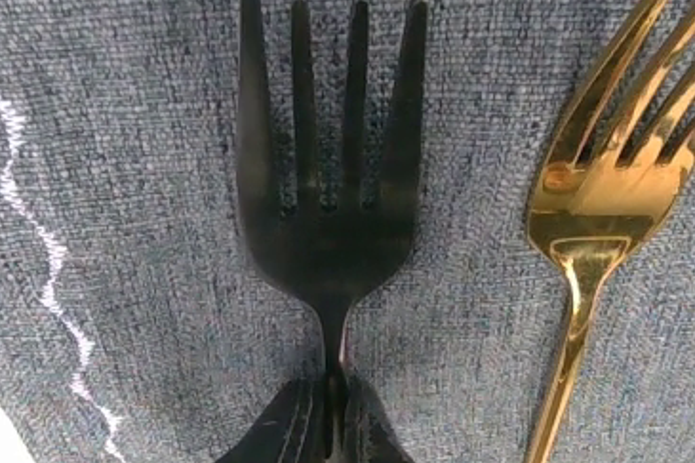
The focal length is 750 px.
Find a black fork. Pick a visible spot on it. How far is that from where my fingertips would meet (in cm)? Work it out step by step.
Where the fingertips would meet: pixel (337, 397), depth ≈ 15.0 cm
Black fork: pixel (328, 250), depth ≈ 11.2 cm
Forward = object depth - fingertip depth = 11.2 - 15.0 = -3.8 cm
Right of the fingertips ≈ 0.0 cm
Down from the fingertips ≈ -2.6 cm
Total distance = √(forward² + right² + down²) = √((-3.8)² + 0.0² + (-2.6)²) = 4.6 cm
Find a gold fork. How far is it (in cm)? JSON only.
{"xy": [600, 199], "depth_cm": 11.2}
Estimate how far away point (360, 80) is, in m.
0.095
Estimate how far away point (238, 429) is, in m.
0.152
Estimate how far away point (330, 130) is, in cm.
10.2
